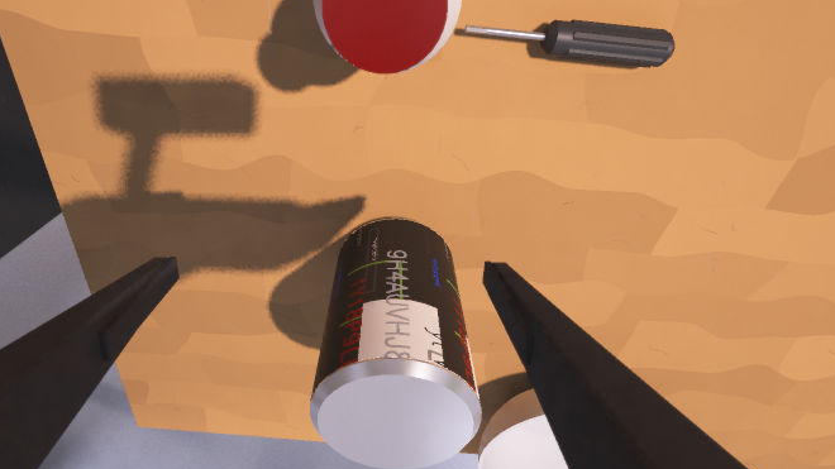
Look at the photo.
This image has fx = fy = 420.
fingertips to the can ... right: 0.022 m, down: 0.049 m, forward: 0.021 m
wrist frame vert delta from the tool axis to the screwdriver ... up: 0.068 m
tool-frame move to the point at (x=528, y=164) ... right: 0.102 m, up: 0.003 m, forward: 0.111 m
the point at (x=762, y=396) up/down from approach axis (gripper frame) ... down: 0.185 m
the screwdriver distance along gripper axis ... 0.082 m
hand lateral shift for the point at (x=762, y=396) ... right: 0.311 m
the screwdriver left/right of gripper ... right
